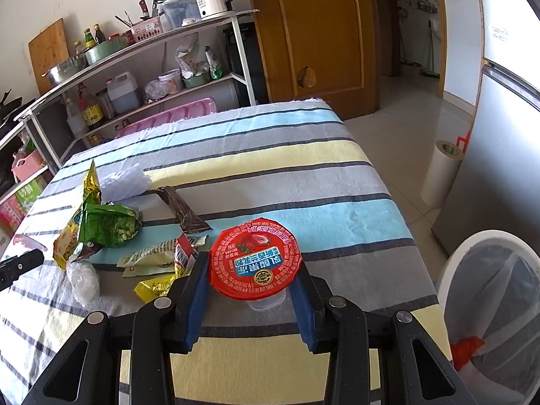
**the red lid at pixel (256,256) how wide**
4.5 cm

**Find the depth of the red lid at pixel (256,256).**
10.8 cm

